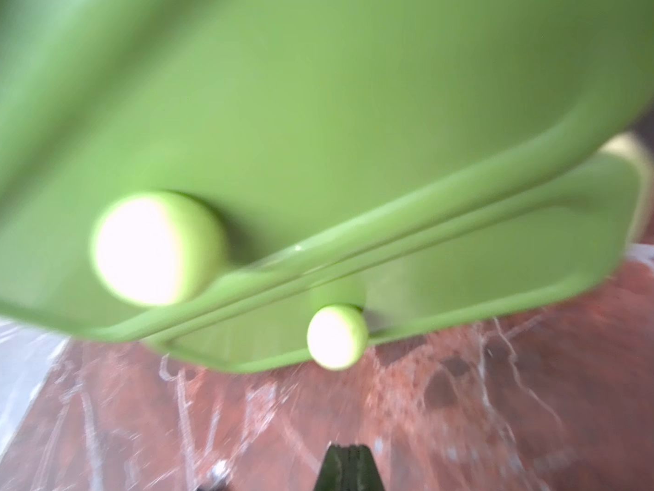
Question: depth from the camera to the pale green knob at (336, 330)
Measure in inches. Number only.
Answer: 4.6

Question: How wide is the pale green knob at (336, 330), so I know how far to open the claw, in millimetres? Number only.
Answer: 24

